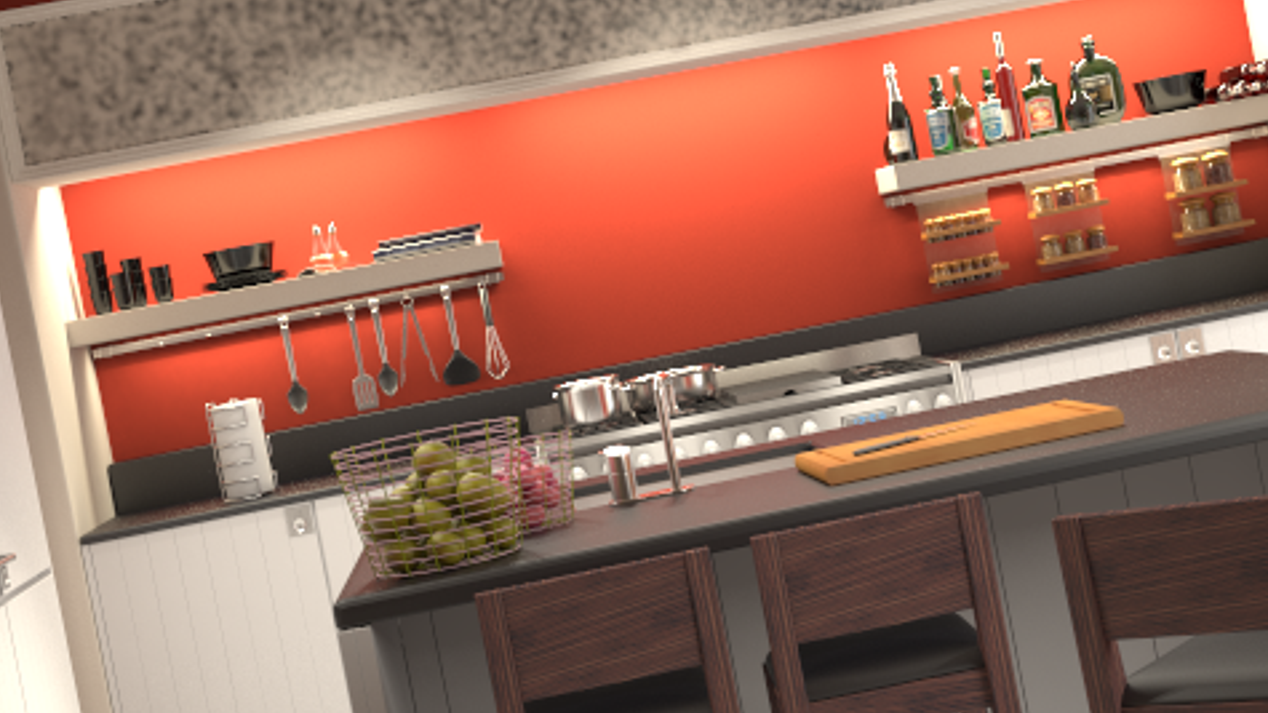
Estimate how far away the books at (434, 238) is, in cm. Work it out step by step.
Opposite edges: (375, 249), (481, 232)
Real size ≈ 34.8 cm
Size in the image = sqrt((481 - 375)^2 + (249 - 232)^2) = 107 px
Focal length ≈ 2370 px
Depth = focal length * real size / size in the image = 2370 * 34.8 / 107 = 770.8 cm
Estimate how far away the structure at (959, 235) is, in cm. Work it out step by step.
Opposite edges: (948, 186), (969, 285)
Real size ≈ 34.0 cm
Size in the image = sqrt((969 - 948)^2 + (285 - 186)^2) = 101 px
Depth = focal length * real size / size in the image = 2370 * 34.0 / 101 = 797.8 cm
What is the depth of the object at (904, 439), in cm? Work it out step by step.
Opposite edges: (848, 447), (977, 420)
Real size ≈ 25.1 cm
Size in the image = sqrt((977 - 848)^2 + (447 - 420)^2) = 132 px
Depth = focal length * real size / size in the image = 2370 * 25.1 / 132 = 450.7 cm
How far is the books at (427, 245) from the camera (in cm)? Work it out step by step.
Opposite edges: (372, 252), (481, 233)
Real size ≈ 35.5 cm
Size in the image = sqrt((481 - 372)^2 + (252 - 233)^2) = 111 px
Depth = focal length * real size / size in the image = 2370 * 35.5 / 111 = 758.0 cm
